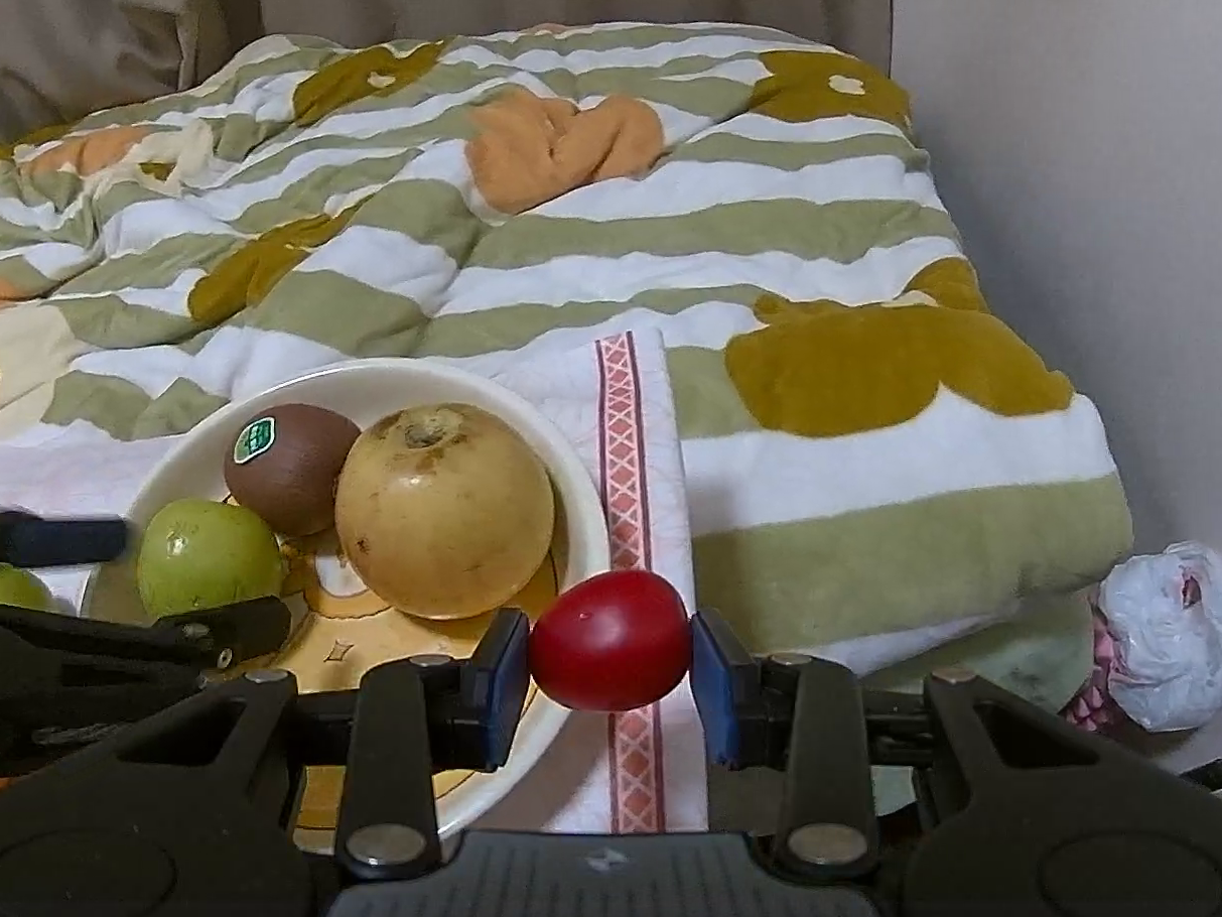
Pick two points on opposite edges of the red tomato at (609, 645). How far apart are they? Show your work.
Real span: about 2.7 cm
Opposite edges: (603, 573), (616, 710)
Span in the image = sqrt((616 - 603)^2 + (710 - 573)^2) = 138 px
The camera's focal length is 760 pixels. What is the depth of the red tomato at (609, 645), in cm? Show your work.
Depth = focal length * real span / span in the image = 760 * 2.7 / 138 = 14.9 cm
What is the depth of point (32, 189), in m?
0.812
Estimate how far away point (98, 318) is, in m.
0.677
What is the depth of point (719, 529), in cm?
42.8
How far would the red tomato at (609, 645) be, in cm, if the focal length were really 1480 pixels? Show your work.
Depth = focal length * real span / span in the image = 1480 * 2.7 / 138 = 29.0 cm
